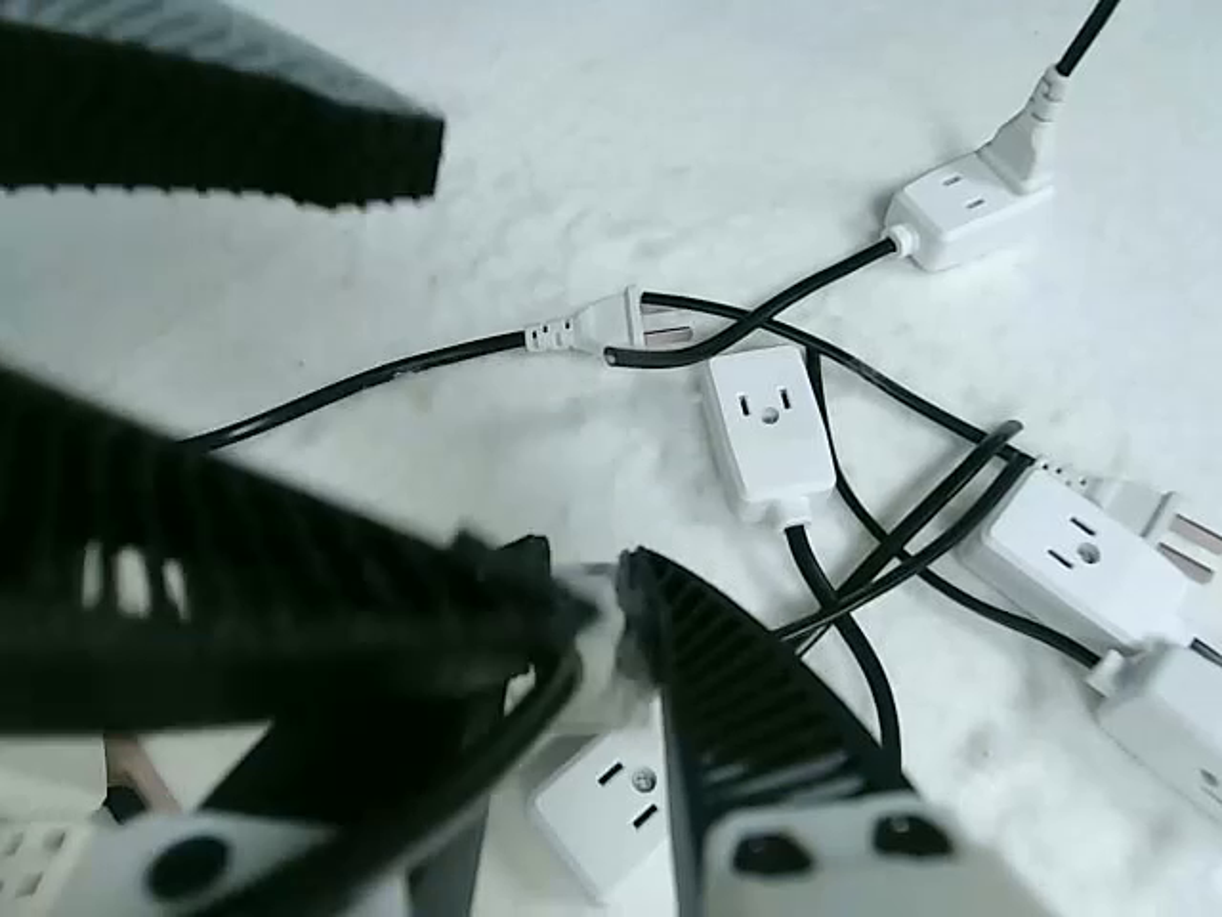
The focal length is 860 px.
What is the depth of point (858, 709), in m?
0.222
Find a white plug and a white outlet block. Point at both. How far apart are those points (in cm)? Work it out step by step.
White plug: pixel (760, 409), depth ≈ 24.1 cm
White outlet block: pixel (1051, 549), depth ≈ 22.2 cm
Offset in the image plane ≈ 8.0 cm
Depth offset = 24.1 − 22.2 = 1.9 cm
Total distance = √(offset in the image plane² + depth offset²) = √(8.0² + 1.9²) = 8.2 cm
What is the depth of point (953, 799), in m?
0.213
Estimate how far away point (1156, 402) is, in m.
0.266
